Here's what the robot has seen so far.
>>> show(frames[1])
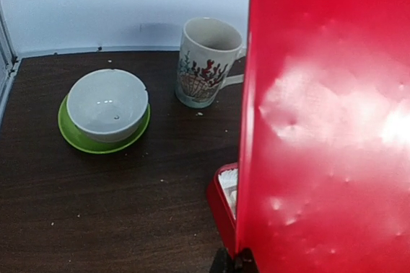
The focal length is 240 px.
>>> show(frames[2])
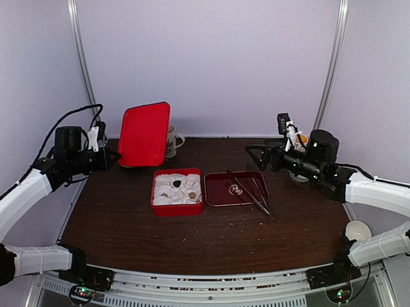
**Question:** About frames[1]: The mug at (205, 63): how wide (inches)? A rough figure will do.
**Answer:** 3 inches

